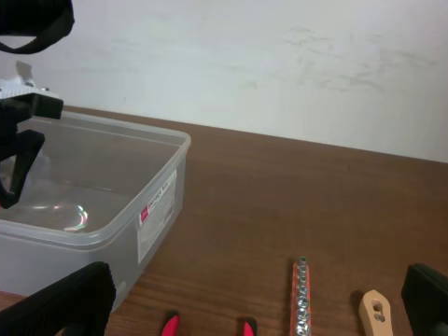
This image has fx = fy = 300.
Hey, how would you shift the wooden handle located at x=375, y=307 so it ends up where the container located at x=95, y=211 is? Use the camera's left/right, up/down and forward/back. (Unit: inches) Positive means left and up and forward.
12.1, 3.1, 3.4
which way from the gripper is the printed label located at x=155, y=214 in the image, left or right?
left
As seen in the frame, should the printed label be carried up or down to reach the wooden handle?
down
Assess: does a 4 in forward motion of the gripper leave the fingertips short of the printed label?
Yes
